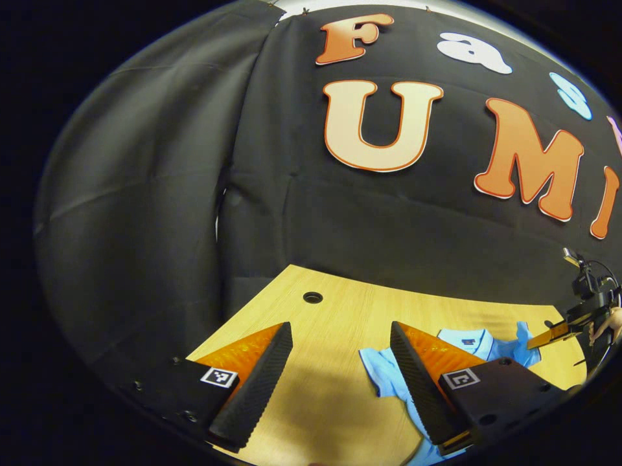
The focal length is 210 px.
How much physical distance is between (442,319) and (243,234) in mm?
675

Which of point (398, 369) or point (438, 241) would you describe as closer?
point (398, 369)

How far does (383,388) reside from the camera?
255mm

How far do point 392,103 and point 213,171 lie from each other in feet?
1.692

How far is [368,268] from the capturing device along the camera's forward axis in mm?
601

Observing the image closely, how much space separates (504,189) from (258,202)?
703mm

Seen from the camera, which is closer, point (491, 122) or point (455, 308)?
point (491, 122)

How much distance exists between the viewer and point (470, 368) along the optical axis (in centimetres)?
5.3

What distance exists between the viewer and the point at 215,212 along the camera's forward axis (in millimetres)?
547

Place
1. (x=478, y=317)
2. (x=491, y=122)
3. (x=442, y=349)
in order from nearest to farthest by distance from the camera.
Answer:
(x=442, y=349), (x=491, y=122), (x=478, y=317)

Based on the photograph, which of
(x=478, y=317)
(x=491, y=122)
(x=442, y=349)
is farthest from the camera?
(x=478, y=317)

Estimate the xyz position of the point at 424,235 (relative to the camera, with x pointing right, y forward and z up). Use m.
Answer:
(0.302, 0.493, -0.008)

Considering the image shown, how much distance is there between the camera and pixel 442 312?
0.461m

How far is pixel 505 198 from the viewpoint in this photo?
34.2cm

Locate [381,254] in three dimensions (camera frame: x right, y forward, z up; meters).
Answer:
(0.201, 0.569, -0.071)

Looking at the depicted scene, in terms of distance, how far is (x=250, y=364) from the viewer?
0.087 m

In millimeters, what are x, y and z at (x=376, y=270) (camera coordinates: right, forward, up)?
(194, 593, -128)

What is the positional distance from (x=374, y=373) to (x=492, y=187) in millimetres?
555

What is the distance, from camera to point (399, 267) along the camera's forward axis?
0.560m

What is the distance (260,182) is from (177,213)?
0.269 m

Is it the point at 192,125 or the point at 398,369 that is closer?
the point at 398,369

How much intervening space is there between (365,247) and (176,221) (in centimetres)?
54.0

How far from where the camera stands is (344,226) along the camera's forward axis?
587mm
